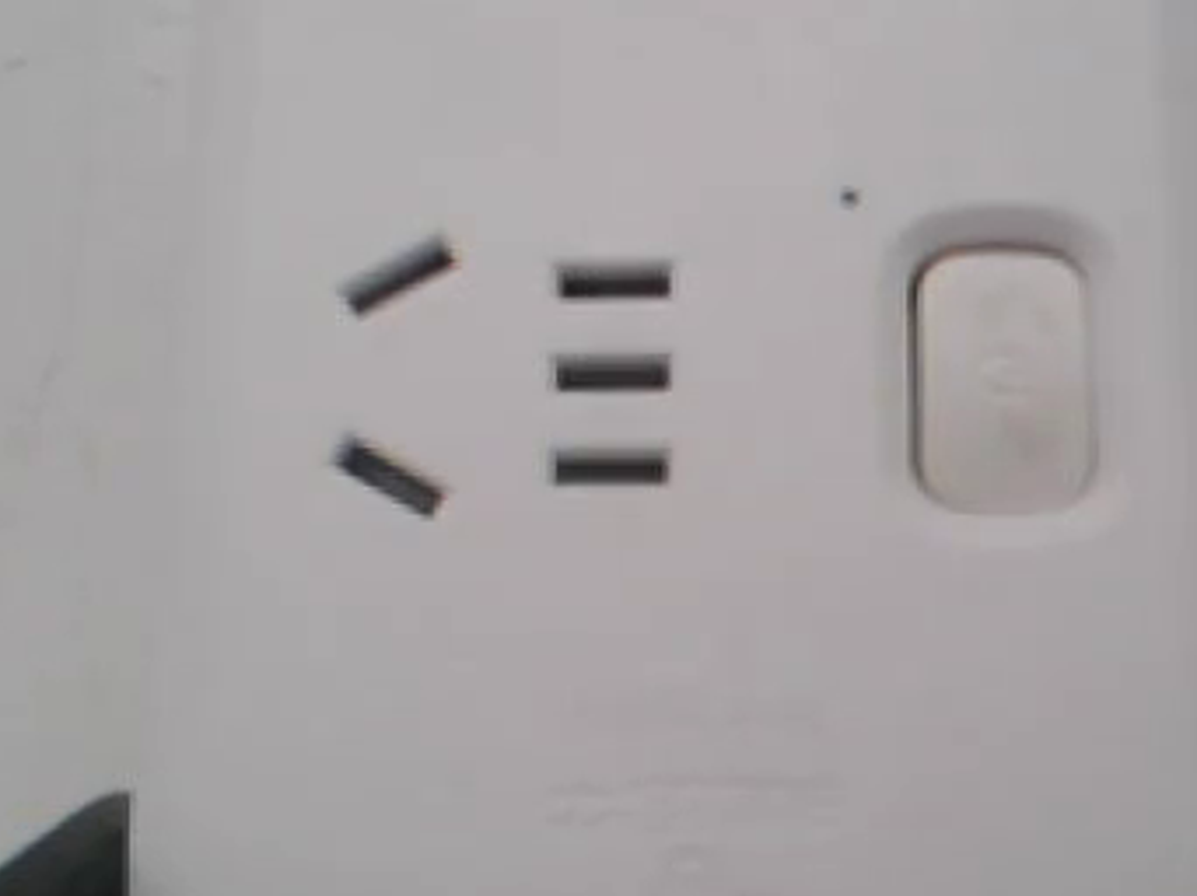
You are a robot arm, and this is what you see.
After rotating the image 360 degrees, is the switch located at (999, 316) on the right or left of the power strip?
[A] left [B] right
B
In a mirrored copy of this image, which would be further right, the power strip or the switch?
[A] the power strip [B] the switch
A
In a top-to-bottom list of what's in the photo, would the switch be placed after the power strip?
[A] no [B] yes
A
